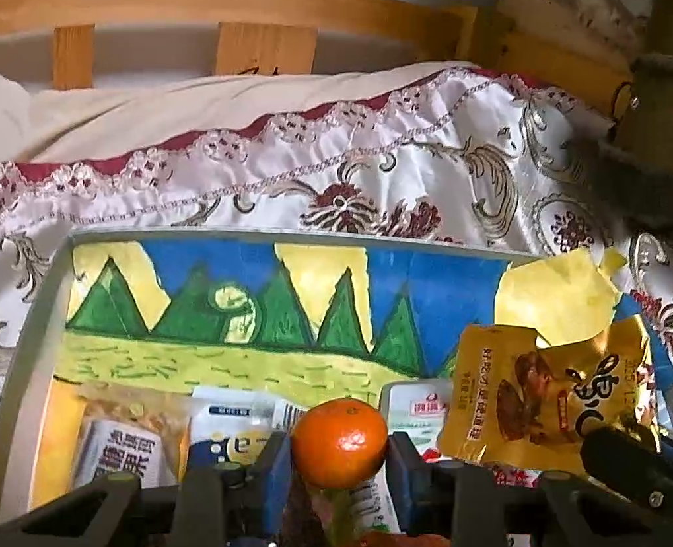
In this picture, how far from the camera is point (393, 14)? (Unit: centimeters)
Depth: 58.3 centimeters.
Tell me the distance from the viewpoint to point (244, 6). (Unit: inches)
Roughly 19.9 inches from the viewpoint.
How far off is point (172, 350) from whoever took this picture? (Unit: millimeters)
I'd say 242 millimeters.
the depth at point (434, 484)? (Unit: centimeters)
I'd estimate 10.5 centimeters.
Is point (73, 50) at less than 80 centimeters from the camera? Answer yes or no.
Yes.
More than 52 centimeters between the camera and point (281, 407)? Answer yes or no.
No.
